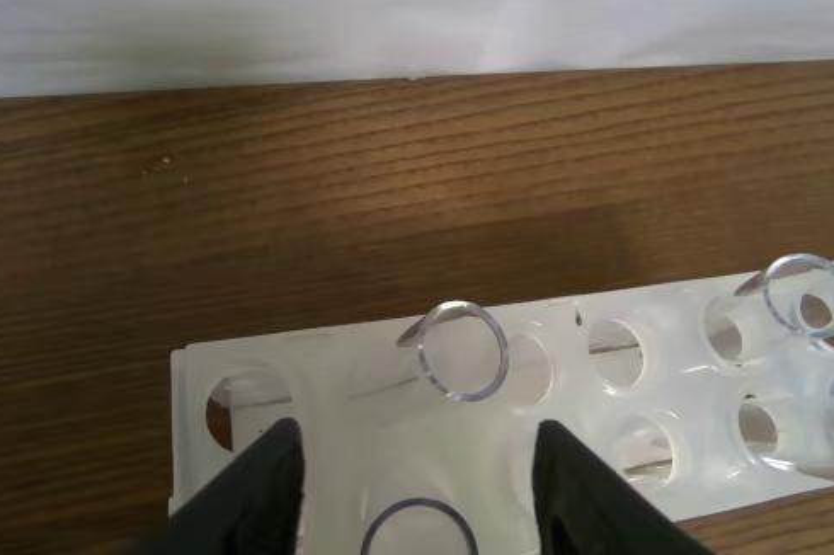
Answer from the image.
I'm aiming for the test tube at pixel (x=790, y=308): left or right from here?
Should be right.

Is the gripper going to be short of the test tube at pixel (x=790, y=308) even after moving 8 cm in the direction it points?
no

